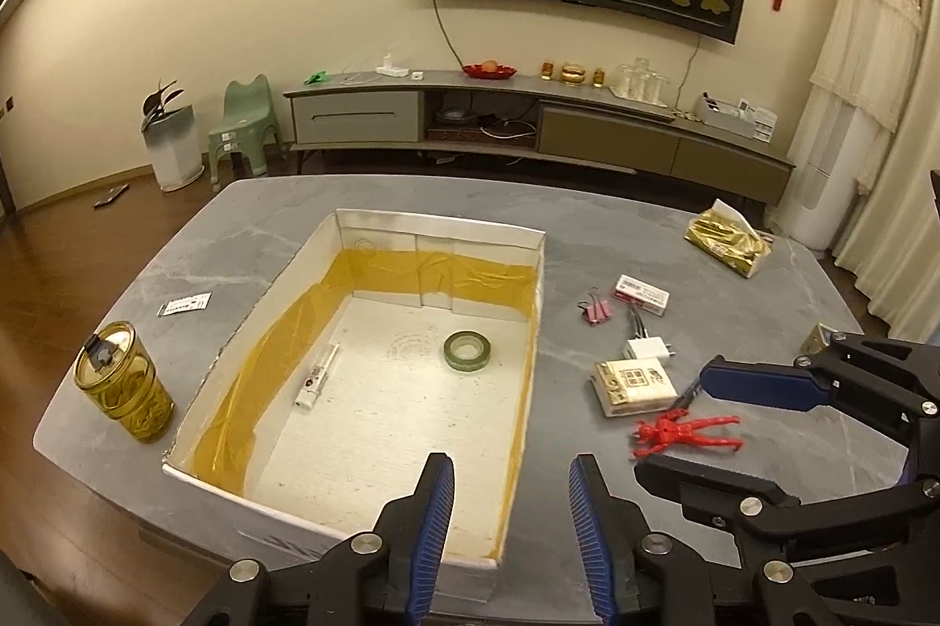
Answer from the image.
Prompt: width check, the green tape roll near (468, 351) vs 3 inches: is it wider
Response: nope

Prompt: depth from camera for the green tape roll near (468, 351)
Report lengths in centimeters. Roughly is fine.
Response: 43 centimeters, roughly.

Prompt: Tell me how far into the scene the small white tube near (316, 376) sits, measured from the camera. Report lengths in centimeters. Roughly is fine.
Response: I'd estimate 38 centimeters.

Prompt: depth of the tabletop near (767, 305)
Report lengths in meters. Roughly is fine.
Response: About 0.56 meters from the camera.

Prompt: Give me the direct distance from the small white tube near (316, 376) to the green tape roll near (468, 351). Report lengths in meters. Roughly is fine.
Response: approx 0.16 meters

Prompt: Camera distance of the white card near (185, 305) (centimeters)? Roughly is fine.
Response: Looks like 45 centimeters.

